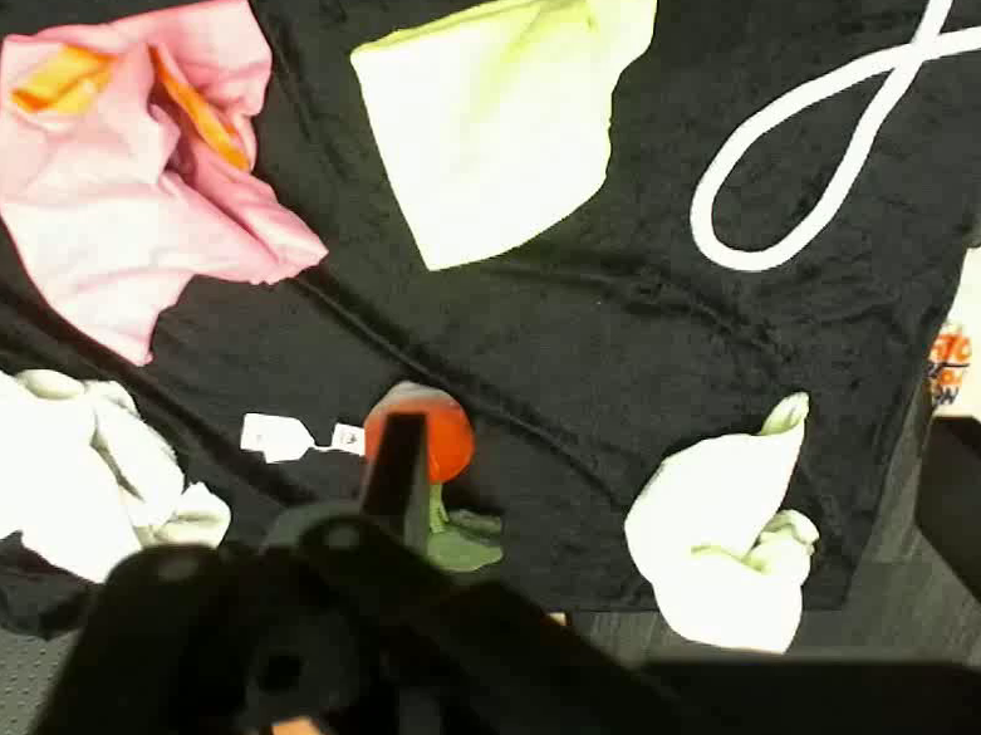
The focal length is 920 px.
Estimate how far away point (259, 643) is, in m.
0.110
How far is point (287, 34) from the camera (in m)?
0.585
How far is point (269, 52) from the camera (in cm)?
58.4
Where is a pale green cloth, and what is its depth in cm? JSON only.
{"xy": [727, 527], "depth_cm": 78.2}
